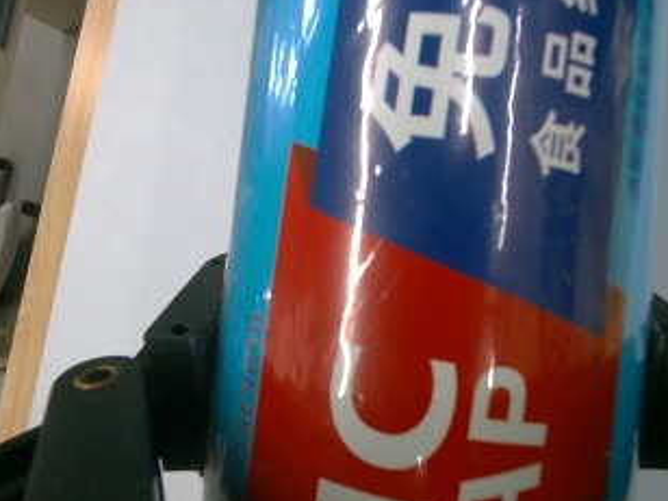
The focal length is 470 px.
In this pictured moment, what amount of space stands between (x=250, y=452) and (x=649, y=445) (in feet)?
0.213

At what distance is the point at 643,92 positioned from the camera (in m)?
0.062

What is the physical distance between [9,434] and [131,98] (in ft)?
0.879

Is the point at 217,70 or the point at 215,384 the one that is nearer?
the point at 215,384

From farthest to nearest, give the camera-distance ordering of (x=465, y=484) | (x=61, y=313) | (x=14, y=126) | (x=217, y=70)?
1. (x=14, y=126)
2. (x=61, y=313)
3. (x=217, y=70)
4. (x=465, y=484)

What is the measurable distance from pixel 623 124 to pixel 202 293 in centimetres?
7.2

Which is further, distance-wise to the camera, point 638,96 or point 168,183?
point 168,183

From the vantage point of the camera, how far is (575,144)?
0.192ft

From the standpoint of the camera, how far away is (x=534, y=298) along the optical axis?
0.058 metres

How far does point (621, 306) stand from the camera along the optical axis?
0.062 metres

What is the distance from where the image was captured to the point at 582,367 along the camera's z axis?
6.0 cm

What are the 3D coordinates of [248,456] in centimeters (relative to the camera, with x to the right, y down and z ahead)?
(-1.2, 2.9, 6.6)

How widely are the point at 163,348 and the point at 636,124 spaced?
76 millimetres

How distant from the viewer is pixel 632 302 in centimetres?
6.4

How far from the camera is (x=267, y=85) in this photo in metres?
0.067

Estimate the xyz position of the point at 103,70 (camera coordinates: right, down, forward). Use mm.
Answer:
(-177, -138, 365)

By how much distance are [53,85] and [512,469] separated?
1755 millimetres

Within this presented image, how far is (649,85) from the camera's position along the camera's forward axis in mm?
63

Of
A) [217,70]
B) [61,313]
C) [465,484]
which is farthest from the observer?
[61,313]

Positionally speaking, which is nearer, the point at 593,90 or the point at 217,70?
the point at 593,90

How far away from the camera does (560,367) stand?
0.059 metres

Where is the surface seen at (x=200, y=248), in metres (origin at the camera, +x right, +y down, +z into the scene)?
(-0.076, -0.001, 0.272)

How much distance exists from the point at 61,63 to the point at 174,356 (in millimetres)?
1714
